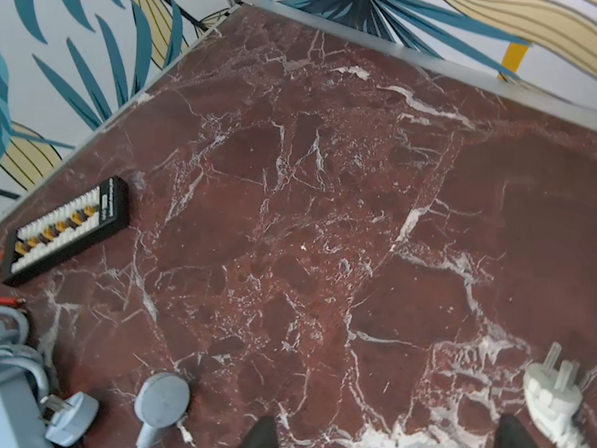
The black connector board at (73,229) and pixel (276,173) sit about 24 cm from each other.
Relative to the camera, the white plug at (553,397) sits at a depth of 24 cm.
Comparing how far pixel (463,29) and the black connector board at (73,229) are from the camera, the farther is the black connector board at (73,229).
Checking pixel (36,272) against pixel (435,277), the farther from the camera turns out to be pixel (36,272).
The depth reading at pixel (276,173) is 47 cm.
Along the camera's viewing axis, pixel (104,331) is 46 cm out.
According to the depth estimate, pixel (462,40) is 43 cm from the camera.
